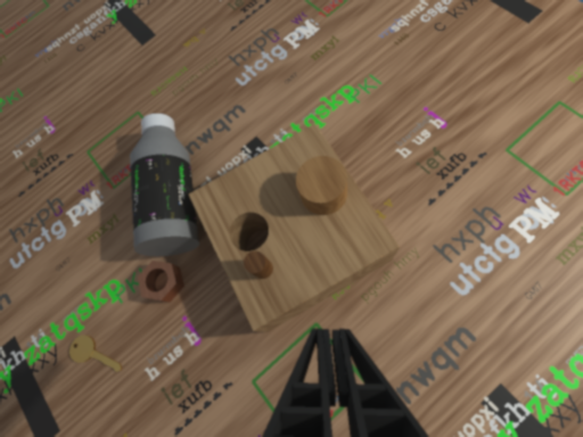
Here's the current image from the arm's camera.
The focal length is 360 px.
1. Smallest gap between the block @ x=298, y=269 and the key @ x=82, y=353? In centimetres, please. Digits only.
12
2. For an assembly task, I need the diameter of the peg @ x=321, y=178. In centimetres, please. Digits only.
4
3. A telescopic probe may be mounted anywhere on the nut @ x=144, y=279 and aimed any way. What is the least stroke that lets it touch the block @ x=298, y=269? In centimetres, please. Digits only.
5
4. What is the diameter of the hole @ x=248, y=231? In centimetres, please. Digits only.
3
